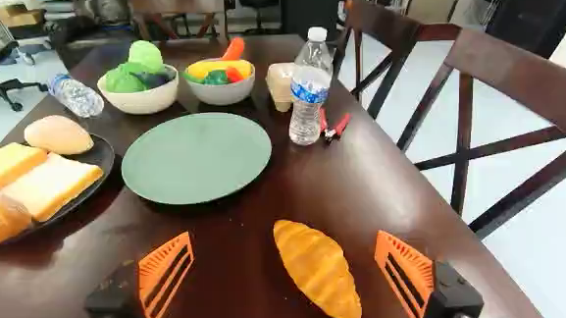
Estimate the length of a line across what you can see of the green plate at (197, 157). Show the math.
Actual span ≈ 25.1 cm
Edges: (123, 174), (269, 142)
Apparent span = √((269 - 123)² + (174 - 142)²) = 149 px
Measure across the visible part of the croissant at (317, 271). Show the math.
Actual span ≈ 6.1 cm
Edges: (294, 281), (346, 260)
Apparent span = √((346 - 294)² + (281 - 260)²) = 56 px
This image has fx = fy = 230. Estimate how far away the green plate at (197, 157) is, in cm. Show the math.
Depth = focal length · actual span / apparent span = 230 · 25.1 / 149 = 38.7 cm
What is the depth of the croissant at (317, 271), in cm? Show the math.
Depth = focal length · actual span / apparent span = 230 · 6.1 / 56 = 25.1 cm
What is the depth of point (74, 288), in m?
0.269
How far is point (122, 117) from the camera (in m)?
0.533
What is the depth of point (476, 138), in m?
1.769
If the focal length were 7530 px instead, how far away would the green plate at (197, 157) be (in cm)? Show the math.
Depth = focal length · actual span / apparent span = 7530 · 25.1 / 149 = 1268.5 cm
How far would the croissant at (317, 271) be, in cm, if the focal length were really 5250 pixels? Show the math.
Depth = focal length · actual span / apparent span = 5250 · 6.1 / 56 = 571.9 cm
